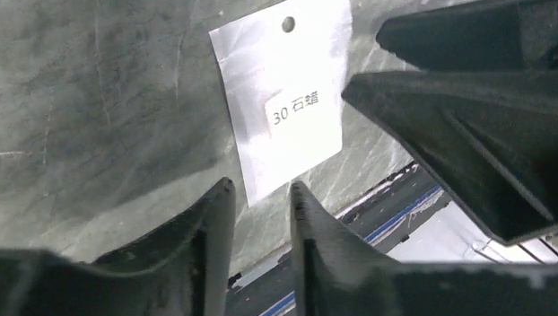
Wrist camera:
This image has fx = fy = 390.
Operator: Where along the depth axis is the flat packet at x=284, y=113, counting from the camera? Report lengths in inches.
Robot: That's 6.6 in.
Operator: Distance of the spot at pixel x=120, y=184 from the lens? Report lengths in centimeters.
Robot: Roughly 13.4 cm.
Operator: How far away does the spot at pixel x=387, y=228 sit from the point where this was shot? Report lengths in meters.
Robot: I'd estimate 0.336 m.
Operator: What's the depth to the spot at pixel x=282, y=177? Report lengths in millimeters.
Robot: It's 196 mm away.
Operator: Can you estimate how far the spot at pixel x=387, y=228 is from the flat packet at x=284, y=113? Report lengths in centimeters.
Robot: They're about 20.7 cm apart.
